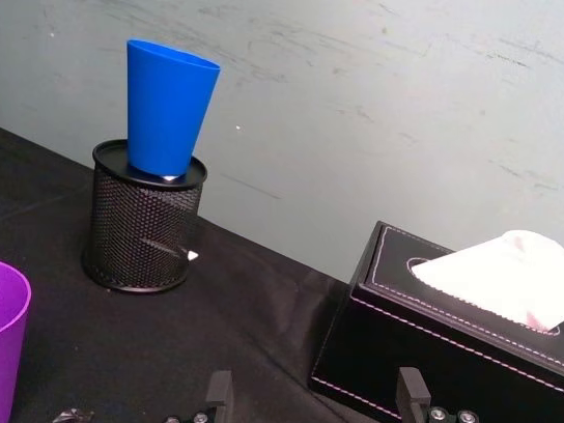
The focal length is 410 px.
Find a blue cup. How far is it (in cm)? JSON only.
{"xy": [172, 82], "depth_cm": 26.0}
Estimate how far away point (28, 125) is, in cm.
85.9
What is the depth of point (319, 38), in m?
0.602
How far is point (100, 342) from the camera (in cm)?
27.1
